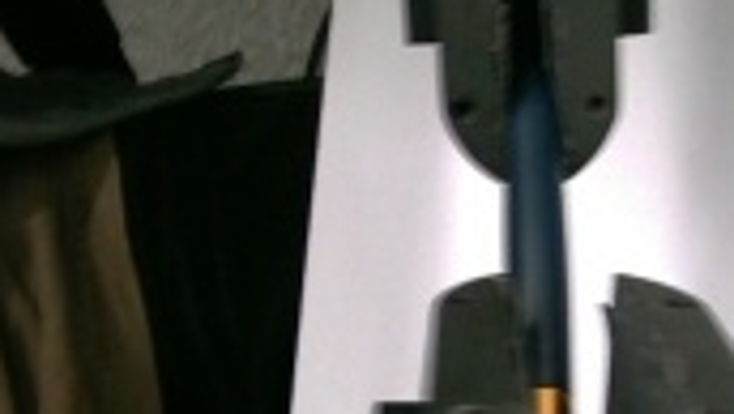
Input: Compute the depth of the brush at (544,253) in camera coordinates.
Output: About 9.8 cm
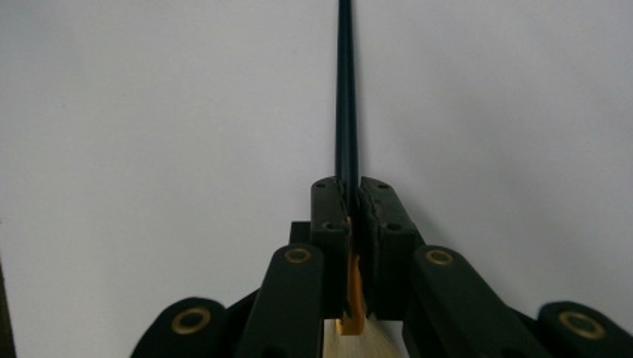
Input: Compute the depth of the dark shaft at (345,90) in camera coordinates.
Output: About 12.7 cm
